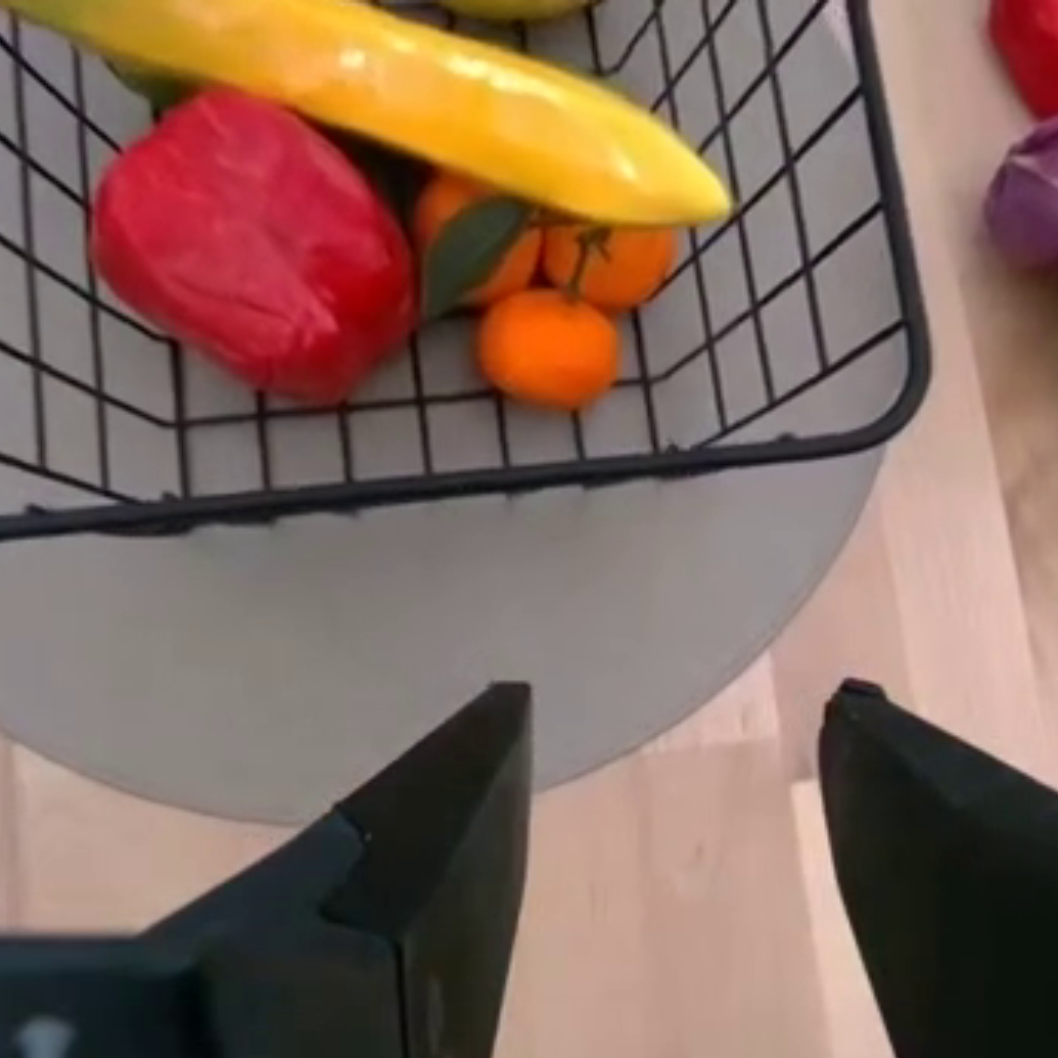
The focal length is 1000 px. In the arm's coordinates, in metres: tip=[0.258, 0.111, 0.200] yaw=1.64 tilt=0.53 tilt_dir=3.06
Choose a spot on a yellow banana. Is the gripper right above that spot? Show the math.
Yellow banana: at (391, 78)
Spot straight below the gripper: (563, 717)
Offset right in the picture ≈ -0.052 m
Offset up in the picture ≈ 0.163 m
Picture right, in the arm's axes = (cos(yaw), sin(yaw)) = (cos(1.64), sin(1.64)) = (-0.069, 0.998)
Picture up, in the arm's axes = (-sin(yaw), cos(yaw)) = (-0.998, -0.069)
Move = offset right · picture right + offset up · picture up = -0.052 · (-0.069, 0.998) + 0.163 · (-0.998, -0.069) = (-0.159, -0.063) m
Goal = tip + move = (0.258, 0.111) + (-0.159, -0.063) = (0.099, 0.048) m
Length of the move = √((-0.159)² + (-0.063)²) = 0.171 m
Lined up (within 0.02 m)? 0.171 ≥ 0.02, so no
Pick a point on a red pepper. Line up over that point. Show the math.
Red pepper: at (246, 246)
Spot straight below the gripper: (563, 717)
Offset right in the picture ≈ -0.087 m
Offset up in the picture ≈ 0.117 m
Picture right, in the arm's axes = (cos(yaw), sin(yaw)) = (cos(1.64), sin(1.64)) = (-0.069, 0.998)
Picture up, in the arm's axes = (-sin(yaw), cos(yaw)) = (-0.998, -0.069)
Move = offset right · picture right + offset up · picture up = -0.087 · (-0.069, 0.998) + 0.117 · (-0.998, -0.069) = (-0.111, -0.095) m
Goal = tip + move = (0.258, 0.111) + (-0.111, -0.095) = (0.147, 0.016) m
Length of the move = √((-0.111)² + (-0.095)²) = 0.146 m
Lined up to begin with (within 0.02 m)? 0.146 ≥ 0.02, so no
